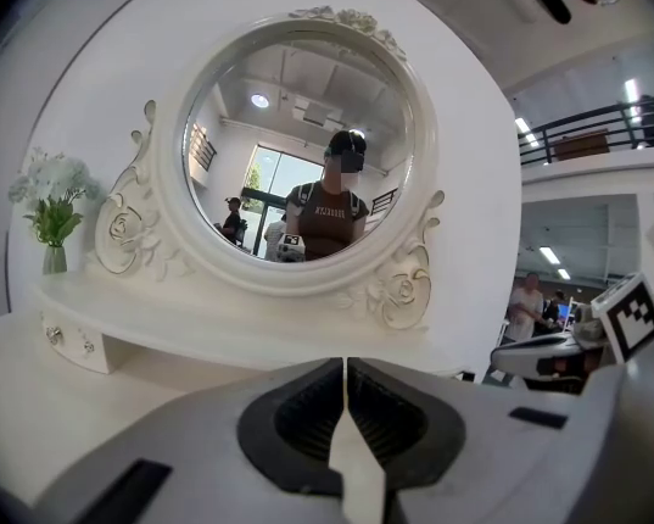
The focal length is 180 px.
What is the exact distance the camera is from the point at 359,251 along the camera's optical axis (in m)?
0.30

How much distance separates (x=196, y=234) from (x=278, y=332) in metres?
0.19

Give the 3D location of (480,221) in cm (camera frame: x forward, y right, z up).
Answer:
(44.9, 46.8, 12.9)

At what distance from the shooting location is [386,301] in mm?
326

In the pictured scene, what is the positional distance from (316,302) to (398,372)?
23.2 cm

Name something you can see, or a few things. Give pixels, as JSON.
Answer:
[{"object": "knob", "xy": [56, 336]}]

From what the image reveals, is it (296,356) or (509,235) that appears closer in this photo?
(296,356)

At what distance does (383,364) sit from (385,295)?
0.804ft

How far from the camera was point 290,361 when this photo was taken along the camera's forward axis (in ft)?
0.65

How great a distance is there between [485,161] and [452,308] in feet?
1.67

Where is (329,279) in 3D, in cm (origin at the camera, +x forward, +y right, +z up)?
(29.3, 0.4, -2.8)

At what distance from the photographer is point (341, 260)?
0.30m

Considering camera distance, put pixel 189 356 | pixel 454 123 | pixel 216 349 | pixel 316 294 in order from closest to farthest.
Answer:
1. pixel 189 356
2. pixel 216 349
3. pixel 316 294
4. pixel 454 123

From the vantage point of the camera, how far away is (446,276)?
1.399 feet

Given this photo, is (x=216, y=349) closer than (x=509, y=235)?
Yes

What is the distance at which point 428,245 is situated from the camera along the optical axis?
34.8 centimetres

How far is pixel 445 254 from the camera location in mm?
419

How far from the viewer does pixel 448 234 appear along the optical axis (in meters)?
0.42
